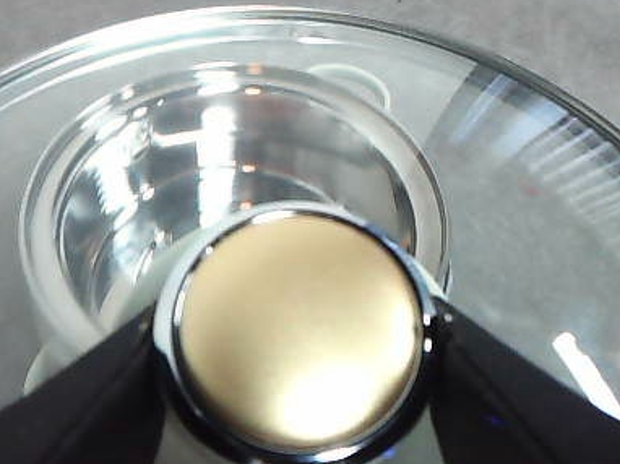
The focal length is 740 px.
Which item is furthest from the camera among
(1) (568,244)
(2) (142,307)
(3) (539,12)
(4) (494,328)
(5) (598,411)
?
(3) (539,12)

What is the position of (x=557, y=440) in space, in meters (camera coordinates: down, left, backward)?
(0.023, -0.028, -0.086)

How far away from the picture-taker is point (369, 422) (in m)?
0.102

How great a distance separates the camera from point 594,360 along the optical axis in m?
0.505

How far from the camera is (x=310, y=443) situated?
0.327ft

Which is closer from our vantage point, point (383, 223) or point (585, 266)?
point (383, 223)

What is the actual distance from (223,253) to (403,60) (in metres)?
0.153

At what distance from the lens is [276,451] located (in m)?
0.099

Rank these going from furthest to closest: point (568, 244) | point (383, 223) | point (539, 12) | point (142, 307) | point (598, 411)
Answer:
point (539, 12) → point (568, 244) → point (383, 223) → point (142, 307) → point (598, 411)

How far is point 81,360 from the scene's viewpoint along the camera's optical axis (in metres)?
0.107

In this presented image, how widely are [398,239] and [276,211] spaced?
0.488 feet

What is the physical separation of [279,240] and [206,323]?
17mm

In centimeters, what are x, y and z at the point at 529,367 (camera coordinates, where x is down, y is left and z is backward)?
(1.9, -3.0, -10.5)

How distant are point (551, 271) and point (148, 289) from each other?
0.452 m

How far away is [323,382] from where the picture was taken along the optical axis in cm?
10.3

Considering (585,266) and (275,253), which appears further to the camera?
(585,266)

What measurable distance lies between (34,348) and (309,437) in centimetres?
44.0

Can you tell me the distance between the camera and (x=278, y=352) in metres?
0.105

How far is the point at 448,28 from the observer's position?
0.732 meters

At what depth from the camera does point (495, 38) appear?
2.397 ft

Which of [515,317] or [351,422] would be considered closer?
[351,422]

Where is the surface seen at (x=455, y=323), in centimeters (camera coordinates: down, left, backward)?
(1.4, -2.3, -11.9)

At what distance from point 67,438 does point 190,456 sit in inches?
1.30
